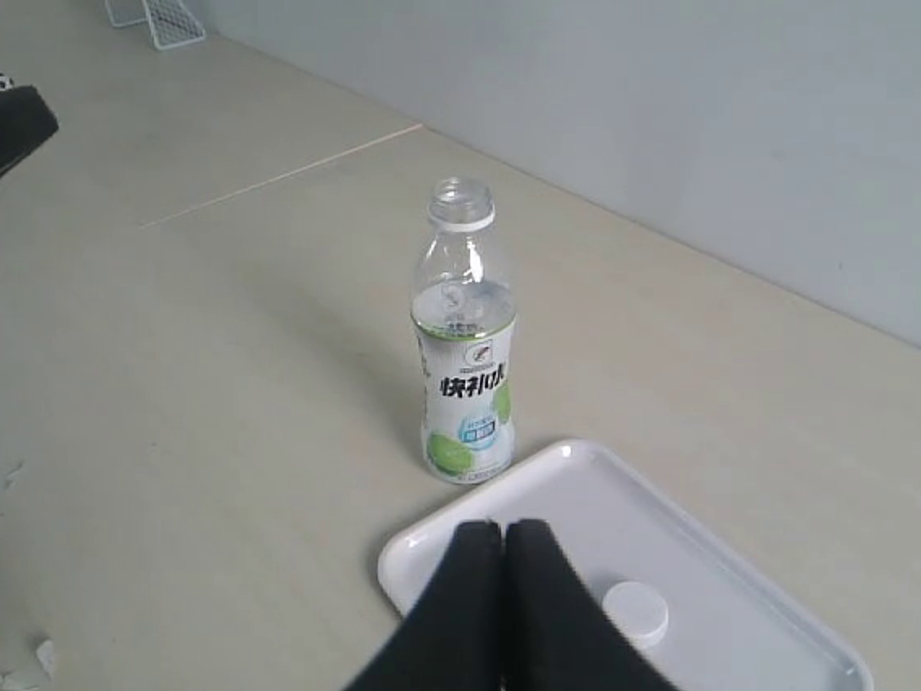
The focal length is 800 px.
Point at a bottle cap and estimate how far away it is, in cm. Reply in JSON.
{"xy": [638, 612], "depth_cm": 48.3}
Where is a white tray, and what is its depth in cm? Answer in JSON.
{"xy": [775, 665], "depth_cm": 46.1}
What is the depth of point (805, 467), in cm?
57.6
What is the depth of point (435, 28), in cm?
94.1
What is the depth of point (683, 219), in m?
0.799
